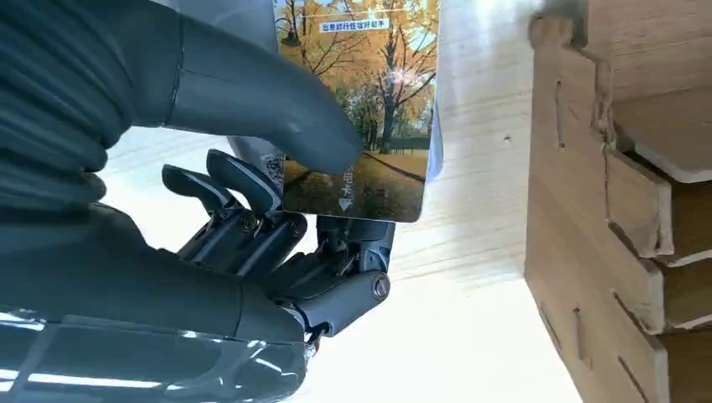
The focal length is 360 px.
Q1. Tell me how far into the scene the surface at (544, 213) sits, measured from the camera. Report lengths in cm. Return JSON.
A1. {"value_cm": 18.5}

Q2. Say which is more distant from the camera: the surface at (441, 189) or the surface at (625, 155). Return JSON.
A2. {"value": "surface at (441, 189)"}

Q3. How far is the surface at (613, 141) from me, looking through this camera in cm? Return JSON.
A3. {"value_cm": 11.9}

